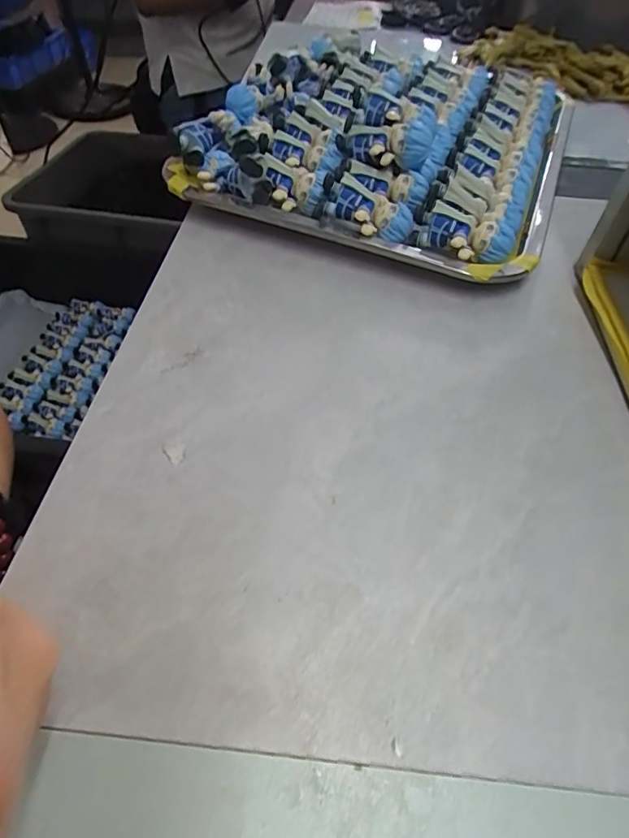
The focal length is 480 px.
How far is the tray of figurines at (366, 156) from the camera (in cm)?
39.4
